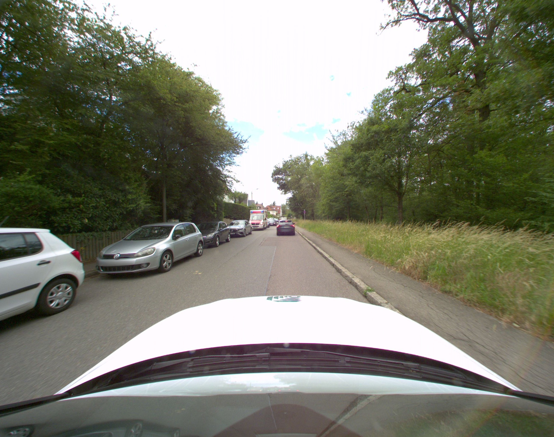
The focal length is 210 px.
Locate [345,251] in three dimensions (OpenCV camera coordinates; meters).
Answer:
(2.76, 1.44, 8.91)

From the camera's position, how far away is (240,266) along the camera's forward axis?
6714 millimetres

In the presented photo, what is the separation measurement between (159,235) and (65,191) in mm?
3382

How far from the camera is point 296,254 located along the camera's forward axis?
885 centimetres

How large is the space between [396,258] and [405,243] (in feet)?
1.96

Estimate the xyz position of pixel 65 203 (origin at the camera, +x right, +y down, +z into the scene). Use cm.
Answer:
(-723, -47, 695)

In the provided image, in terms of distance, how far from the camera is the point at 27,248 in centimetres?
392

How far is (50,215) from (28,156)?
1.85m

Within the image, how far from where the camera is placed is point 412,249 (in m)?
5.36

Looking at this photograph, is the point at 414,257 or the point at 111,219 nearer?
the point at 414,257

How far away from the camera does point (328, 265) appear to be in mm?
6838

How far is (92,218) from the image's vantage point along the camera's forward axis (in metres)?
7.84

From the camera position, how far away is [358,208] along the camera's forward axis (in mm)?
27915

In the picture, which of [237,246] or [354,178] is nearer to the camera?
[237,246]

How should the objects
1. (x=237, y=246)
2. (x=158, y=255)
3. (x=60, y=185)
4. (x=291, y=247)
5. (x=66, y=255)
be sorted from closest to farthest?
(x=66, y=255) → (x=158, y=255) → (x=60, y=185) → (x=291, y=247) → (x=237, y=246)

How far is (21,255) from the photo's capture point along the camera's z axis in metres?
3.19

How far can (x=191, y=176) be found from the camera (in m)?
13.9

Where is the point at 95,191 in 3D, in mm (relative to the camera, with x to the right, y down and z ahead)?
(-6680, -910, 7455)

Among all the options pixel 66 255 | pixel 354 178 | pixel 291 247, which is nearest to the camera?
pixel 66 255

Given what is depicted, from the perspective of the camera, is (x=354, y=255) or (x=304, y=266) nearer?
(x=304, y=266)

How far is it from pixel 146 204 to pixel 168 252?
5.93 m

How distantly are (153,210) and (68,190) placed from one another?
4.40 metres

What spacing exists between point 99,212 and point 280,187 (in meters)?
50.7
